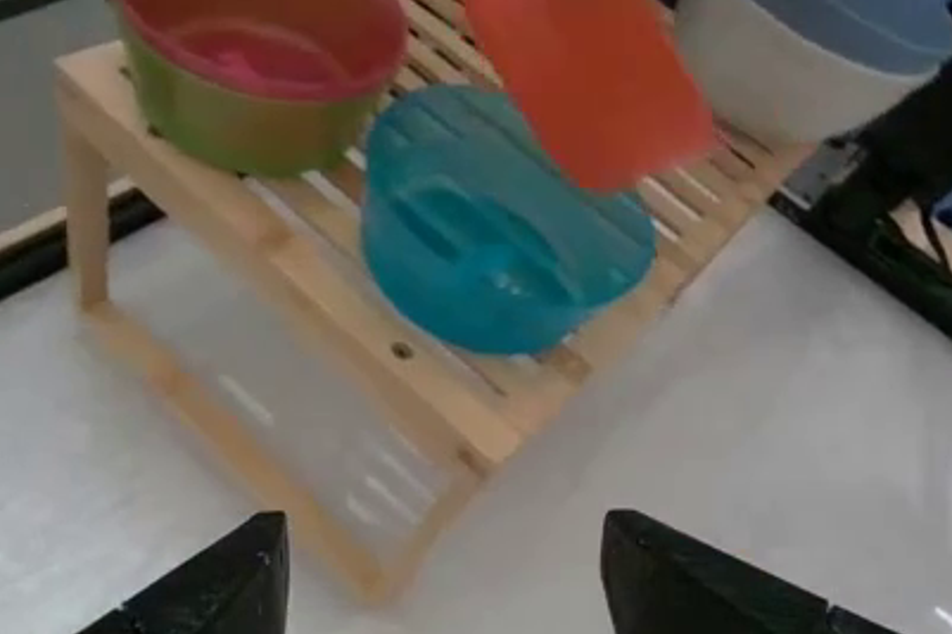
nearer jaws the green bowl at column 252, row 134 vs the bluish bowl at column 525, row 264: the bluish bowl
